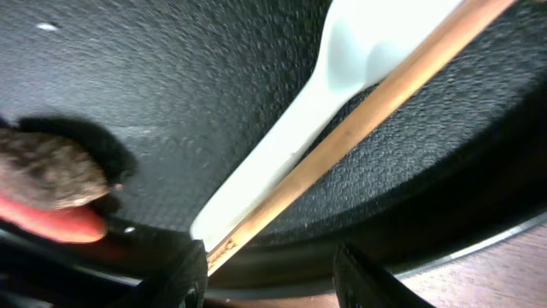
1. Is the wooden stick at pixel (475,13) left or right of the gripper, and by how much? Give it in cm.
right by 4.7
